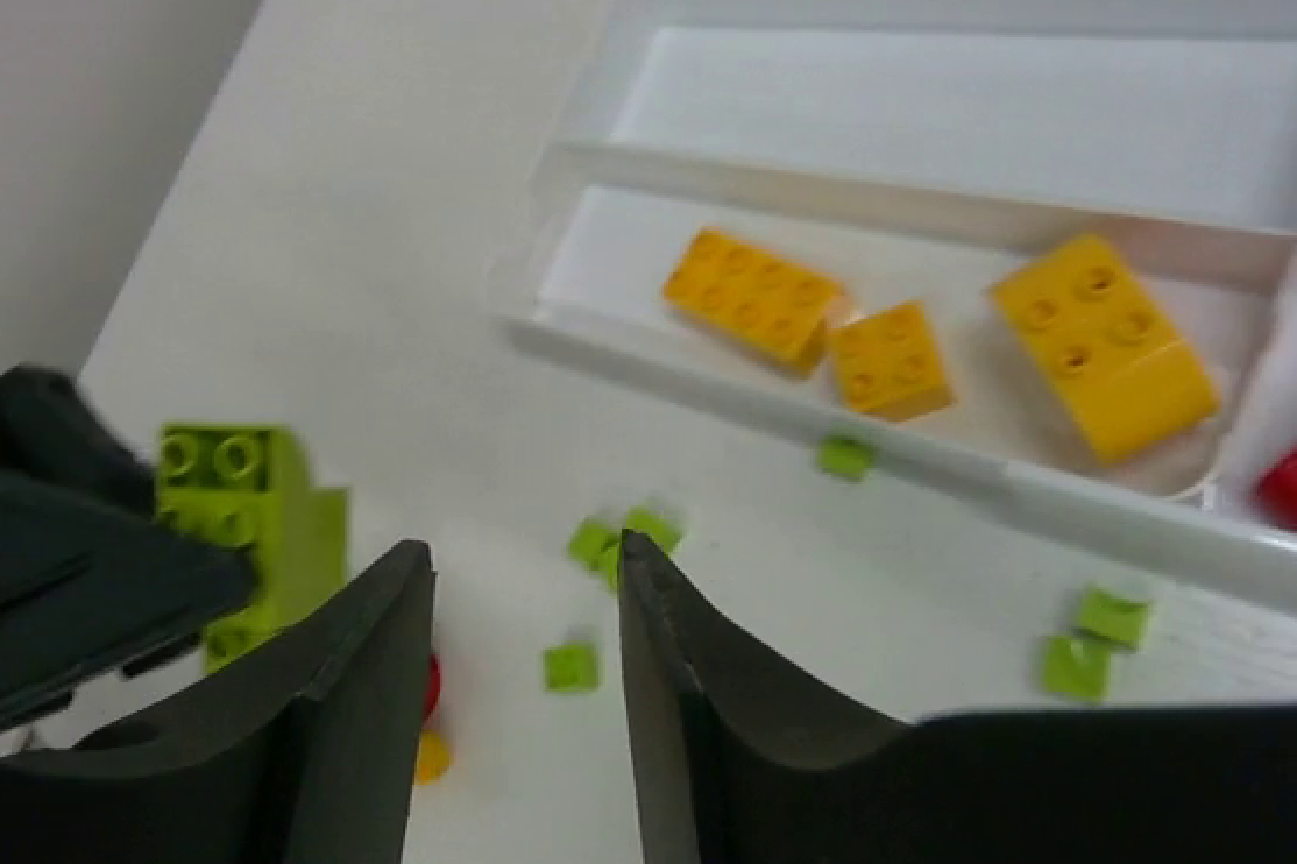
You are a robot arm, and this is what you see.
For the shortest reach from an image edge to the tiny lime-green plastic brick located at <1076, 662>, should the arm enter from the right or left edge?
1. right
2. left
Answer: 1
Plotting raw top-origin pixel (x, y) centers on a standard y-up chart, which point sits nearer the chart's top, the tiny lime-green plastic brick located at <1076, 662> or the yellow brick located at <1102, 343>?
1. the tiny lime-green plastic brick
2. the yellow brick
Answer: 1
To drag the yellow brick located at <1102, 343> toward the middle of the image, which side of it do you hold, right or left?
1. left
2. right
Answer: 1
